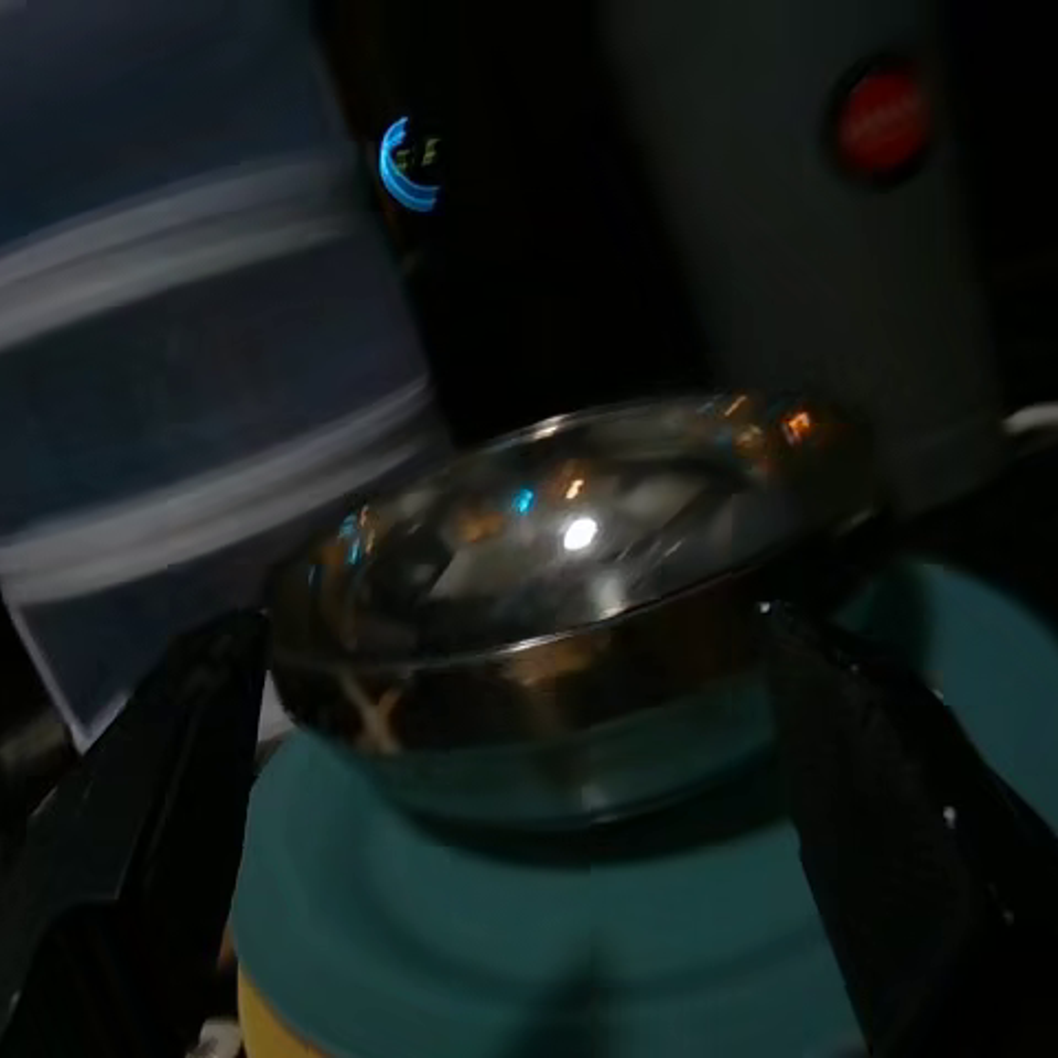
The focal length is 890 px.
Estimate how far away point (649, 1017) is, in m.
0.150
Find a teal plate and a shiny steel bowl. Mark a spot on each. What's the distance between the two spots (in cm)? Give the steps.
Teal plate: pixel (534, 915), depth ≈ 19.1 cm
Shiny steel bowl: pixel (481, 671), depth ≈ 17.7 cm
Gap in the image plane ≈ 5.7 cm
Depth gap = 19.1 - 17.7 = 1.4 cm
Distance = sqrt(gap in the image plane^2 + depth gap^2) = sqrt(5.7^2 + 1.4^2) = 5.9 cm
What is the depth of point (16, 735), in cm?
44.1
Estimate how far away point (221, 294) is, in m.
0.371
